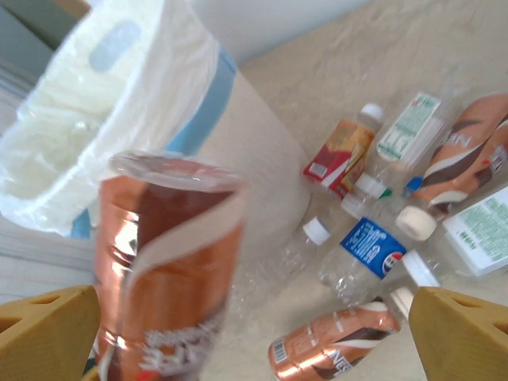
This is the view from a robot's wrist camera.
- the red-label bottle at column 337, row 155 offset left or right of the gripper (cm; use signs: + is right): +10.0
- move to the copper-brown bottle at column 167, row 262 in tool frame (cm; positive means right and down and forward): [-2.9, -0.4, +1.3]
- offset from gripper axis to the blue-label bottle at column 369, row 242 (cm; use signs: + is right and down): [+11.8, +12.2]
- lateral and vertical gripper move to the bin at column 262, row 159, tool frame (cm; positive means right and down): [+0.7, +5.3]
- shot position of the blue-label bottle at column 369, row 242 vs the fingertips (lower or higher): higher
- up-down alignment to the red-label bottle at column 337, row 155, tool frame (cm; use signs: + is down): +6.3
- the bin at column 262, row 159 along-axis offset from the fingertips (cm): 25.2
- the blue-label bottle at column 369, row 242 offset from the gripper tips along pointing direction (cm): 19.6
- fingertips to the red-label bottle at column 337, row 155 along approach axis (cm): 29.1
